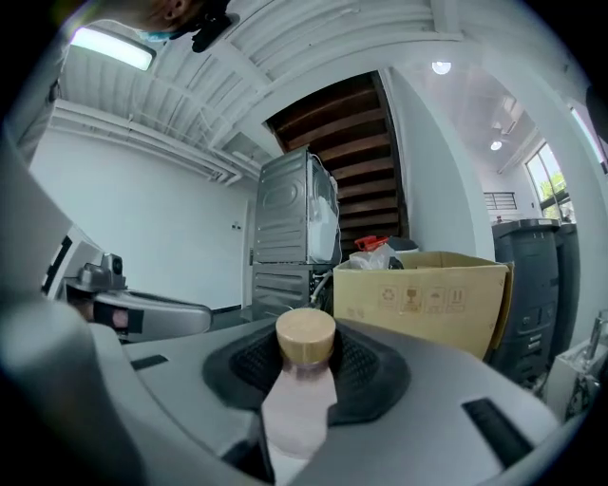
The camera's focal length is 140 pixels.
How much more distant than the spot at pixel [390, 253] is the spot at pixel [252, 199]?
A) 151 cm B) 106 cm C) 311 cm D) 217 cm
D) 217 cm
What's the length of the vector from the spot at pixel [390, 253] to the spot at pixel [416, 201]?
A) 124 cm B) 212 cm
A) 124 cm
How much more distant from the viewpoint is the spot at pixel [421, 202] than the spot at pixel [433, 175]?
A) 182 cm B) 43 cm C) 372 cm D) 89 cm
B) 43 cm
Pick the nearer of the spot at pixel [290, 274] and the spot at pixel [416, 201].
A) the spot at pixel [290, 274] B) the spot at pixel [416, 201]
A) the spot at pixel [290, 274]
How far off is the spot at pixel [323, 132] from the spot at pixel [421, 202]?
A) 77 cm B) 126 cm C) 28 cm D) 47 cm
B) 126 cm
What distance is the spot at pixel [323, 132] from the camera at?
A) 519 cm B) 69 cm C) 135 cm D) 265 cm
C) 135 cm
